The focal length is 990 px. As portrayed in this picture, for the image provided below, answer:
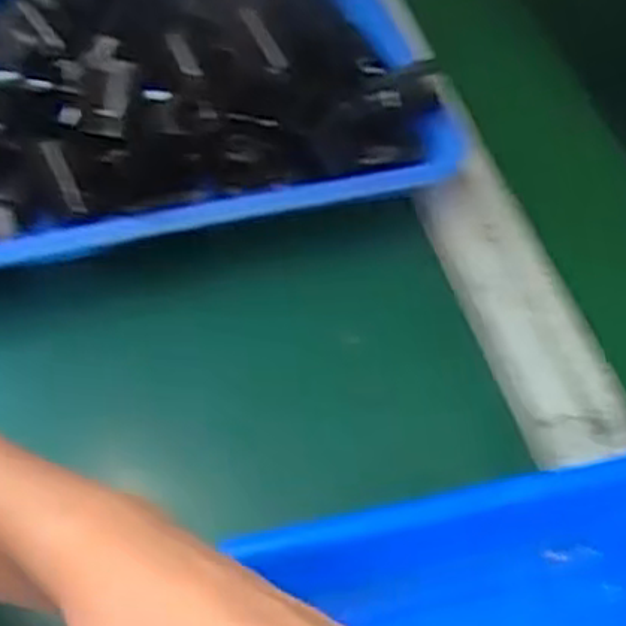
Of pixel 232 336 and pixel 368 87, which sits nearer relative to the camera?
pixel 232 336

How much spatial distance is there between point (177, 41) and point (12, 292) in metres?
0.169

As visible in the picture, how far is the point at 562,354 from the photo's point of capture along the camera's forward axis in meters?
0.503

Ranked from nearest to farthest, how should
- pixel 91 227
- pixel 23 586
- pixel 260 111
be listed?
pixel 23 586 < pixel 91 227 < pixel 260 111

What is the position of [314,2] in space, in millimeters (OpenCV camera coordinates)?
(1, -209, 691)

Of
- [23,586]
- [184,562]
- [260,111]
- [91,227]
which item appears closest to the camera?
[184,562]

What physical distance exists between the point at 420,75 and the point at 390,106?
0.024m

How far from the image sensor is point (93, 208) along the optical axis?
53.2 centimetres

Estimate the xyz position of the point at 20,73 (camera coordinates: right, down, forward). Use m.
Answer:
(-0.165, -0.134, 0.567)

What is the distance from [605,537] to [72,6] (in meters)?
0.438

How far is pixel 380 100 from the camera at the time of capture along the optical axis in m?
0.587

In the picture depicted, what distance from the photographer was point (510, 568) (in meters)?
0.392

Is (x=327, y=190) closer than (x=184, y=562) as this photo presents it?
No

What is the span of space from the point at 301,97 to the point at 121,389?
193mm

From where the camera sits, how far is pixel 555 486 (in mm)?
395

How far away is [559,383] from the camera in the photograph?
1.625ft

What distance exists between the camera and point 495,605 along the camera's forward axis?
388 mm

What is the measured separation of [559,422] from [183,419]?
0.700 feet

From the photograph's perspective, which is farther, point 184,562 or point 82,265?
point 82,265

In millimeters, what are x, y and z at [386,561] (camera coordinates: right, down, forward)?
(28, 96, 380)

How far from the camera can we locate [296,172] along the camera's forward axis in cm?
54.2

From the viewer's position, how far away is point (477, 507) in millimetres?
384

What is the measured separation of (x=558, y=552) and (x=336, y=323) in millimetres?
181
